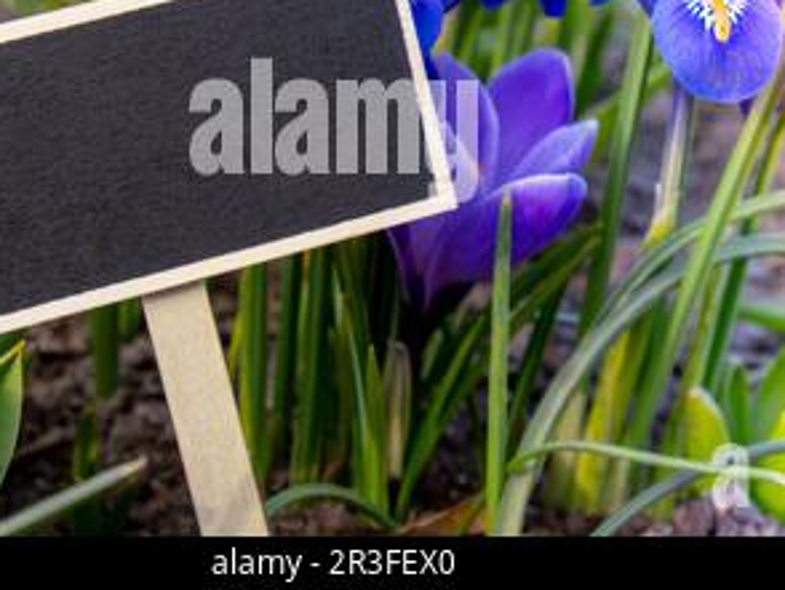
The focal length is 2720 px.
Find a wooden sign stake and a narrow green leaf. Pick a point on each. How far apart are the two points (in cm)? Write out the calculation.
Wooden sign stake: pixel (110, 140), depth ~ 45.1 cm
Narrow green leaf: pixel (500, 364), depth ~ 47.0 cm
Difference in the image plane ~ 7.6 cm
Depth difference = 47.0 - 45.1 = 1.9 cm
Distance = sqrt(difference in the image plane**2 + depth difference**2) = sqrt(7.6**2 + 1.9**2) = 7.8 cm
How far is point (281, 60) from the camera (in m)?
0.456
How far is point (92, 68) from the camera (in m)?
0.449
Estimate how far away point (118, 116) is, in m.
0.450
